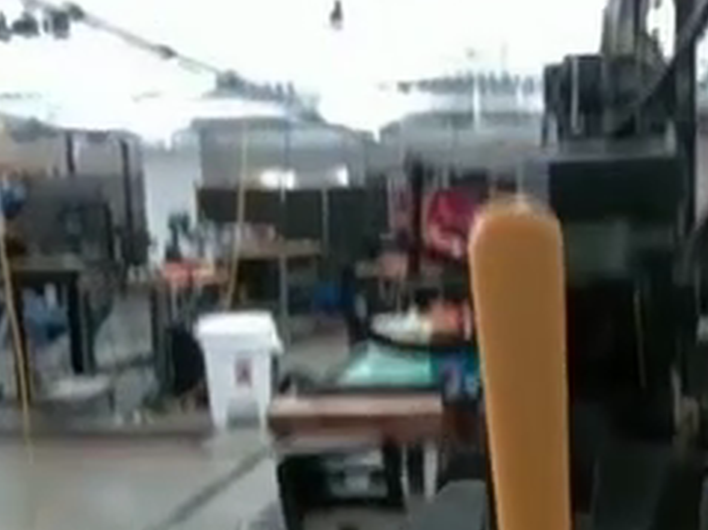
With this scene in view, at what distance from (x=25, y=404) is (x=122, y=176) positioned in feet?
4.412

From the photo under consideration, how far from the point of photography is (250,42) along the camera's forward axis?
5474 millimetres

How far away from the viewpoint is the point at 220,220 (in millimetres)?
5524

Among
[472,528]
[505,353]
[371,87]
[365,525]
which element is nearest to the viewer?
[472,528]

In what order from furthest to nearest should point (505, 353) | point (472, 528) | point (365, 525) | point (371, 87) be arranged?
point (371, 87) → point (365, 525) → point (505, 353) → point (472, 528)

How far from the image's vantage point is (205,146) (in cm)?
553.1

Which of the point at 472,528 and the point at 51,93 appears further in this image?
the point at 51,93

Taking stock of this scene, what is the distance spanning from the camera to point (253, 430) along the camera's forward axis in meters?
5.154

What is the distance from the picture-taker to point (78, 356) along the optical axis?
18.358 ft

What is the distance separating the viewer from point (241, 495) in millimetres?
4102

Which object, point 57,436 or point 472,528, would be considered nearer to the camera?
point 472,528

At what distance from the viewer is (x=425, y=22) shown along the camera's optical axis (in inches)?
208.65

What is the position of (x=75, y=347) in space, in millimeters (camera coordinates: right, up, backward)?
(-1508, -472, -5593)

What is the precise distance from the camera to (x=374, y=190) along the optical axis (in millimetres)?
5358

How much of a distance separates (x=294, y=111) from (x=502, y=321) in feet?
17.530

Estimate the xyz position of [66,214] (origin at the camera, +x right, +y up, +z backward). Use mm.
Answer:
(-1526, 257, -5576)

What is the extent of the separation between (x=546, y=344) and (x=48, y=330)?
5.680 m

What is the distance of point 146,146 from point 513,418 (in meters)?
5.531

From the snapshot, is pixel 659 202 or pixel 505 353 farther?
pixel 659 202

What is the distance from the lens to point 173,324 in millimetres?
5558

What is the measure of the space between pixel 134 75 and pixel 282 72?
80.0 centimetres

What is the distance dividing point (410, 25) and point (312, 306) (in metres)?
1.609

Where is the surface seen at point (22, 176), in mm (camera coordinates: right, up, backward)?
(-1746, 460, -5574)
